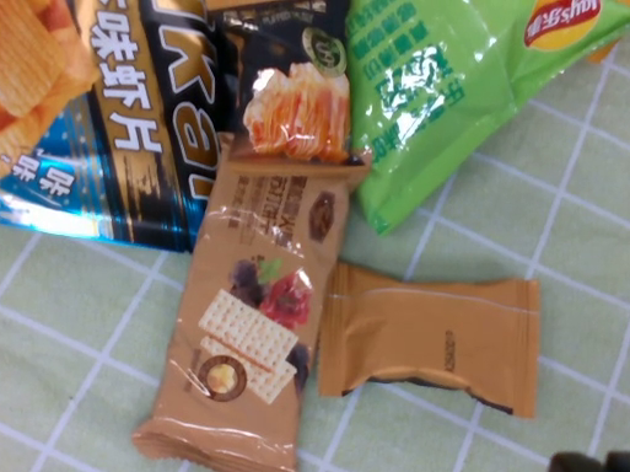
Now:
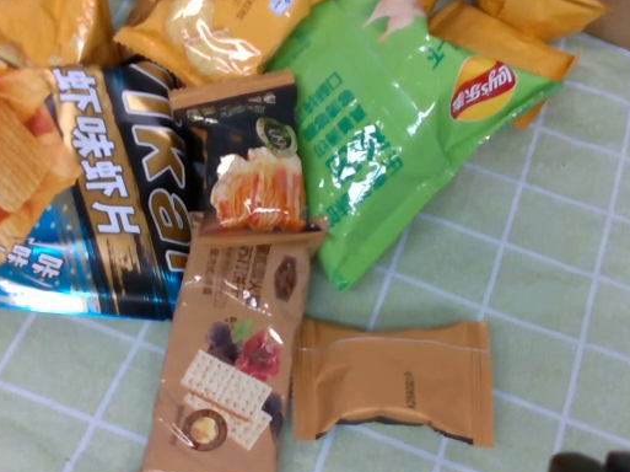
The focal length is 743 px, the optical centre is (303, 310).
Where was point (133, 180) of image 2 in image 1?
[157, 90]
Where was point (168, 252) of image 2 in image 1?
[192, 176]
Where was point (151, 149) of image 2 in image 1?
[180, 55]
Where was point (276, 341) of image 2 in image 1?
[307, 285]
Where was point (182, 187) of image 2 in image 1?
[211, 102]
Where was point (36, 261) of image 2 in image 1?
[44, 175]
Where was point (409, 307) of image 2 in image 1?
[452, 257]
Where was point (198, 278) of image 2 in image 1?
[224, 208]
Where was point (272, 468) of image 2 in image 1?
[293, 425]
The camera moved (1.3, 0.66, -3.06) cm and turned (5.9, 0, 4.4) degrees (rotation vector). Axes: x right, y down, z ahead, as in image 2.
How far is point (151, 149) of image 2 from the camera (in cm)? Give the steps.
Match in image 1: (180, 55)
Lens distortion: small
Corrected for the turn = (180, 55) rotated by (-5.9, 0, -4.4) degrees = (168, 148)
Disparity in x = 168 - 151 = 17 px
Pixels from centre = 168 - 303 = -135 px
Depth = (focal length · move right - pixels from centre · move ahead) / disparity = (743 · 1.3 - (-135) · (-3.06)) / 17 = (965.9 - 413.1) / 17 = 552.8 / 17 = 32.5 cm
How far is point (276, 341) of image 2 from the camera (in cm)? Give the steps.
Match in image 1: (307, 285)
Lens distortion: small
Corrected for the turn = (307, 285) rotated by (-5.9, 0, -4.4) degrees = (308, 361)
Disparity in x = 308 - 276 = 32 px
Pixels from centre = 308 - 303 = 5 px
Depth = (focal length · move right - pixels from centre · move ahead) / disparity = (743 · 1.3 - 5 · (-3.06)) / 32 = (965.9 - (-15.3)) / 32 = 981.2 / 32 = 30.7 cm
